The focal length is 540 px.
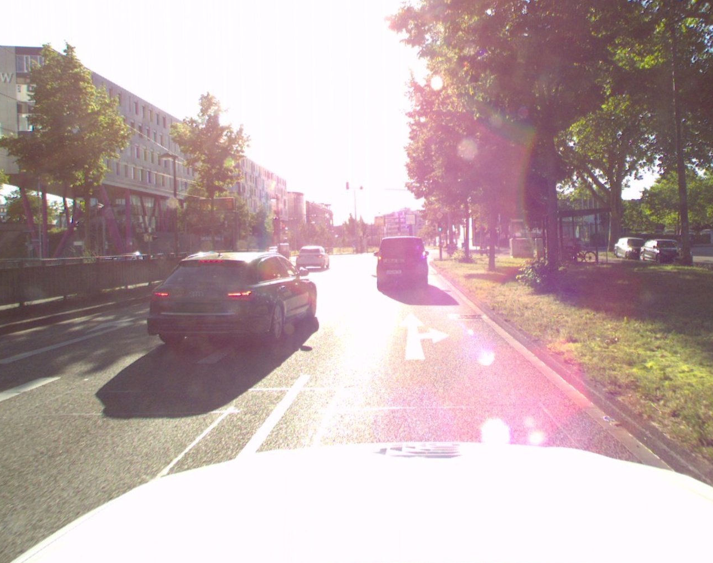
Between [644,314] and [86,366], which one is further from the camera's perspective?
[644,314]

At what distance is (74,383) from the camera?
6903mm

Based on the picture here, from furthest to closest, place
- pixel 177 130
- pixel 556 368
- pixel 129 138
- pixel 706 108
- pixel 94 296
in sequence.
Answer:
1. pixel 177 130
2. pixel 706 108
3. pixel 129 138
4. pixel 94 296
5. pixel 556 368

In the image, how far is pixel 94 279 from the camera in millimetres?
14808

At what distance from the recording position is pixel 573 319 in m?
9.16

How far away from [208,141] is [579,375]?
67.5 ft

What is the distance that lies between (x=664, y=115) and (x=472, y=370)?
22757 mm

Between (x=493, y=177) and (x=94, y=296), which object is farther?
(x=493, y=177)

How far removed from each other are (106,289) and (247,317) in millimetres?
9234

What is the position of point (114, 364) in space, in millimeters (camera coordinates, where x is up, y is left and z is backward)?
(-1060, 3170, -7707)

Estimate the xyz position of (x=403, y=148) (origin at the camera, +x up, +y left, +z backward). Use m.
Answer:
(8.52, -3.21, -34.27)

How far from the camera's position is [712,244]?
189 ft

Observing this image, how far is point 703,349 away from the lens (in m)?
6.26

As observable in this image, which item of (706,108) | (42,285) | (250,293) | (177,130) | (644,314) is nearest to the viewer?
(250,293)

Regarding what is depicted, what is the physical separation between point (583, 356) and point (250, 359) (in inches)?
178

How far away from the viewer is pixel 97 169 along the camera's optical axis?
15.6 metres

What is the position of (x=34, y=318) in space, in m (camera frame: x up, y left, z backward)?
(-0.70, 6.61, -12.11)

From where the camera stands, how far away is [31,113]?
14519 millimetres

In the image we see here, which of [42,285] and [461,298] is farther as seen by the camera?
[461,298]

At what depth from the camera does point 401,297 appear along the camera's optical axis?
16.4m

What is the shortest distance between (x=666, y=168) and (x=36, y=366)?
97.8 ft

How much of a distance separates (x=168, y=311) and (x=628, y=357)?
19.0ft

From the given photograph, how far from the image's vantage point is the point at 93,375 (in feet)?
23.5
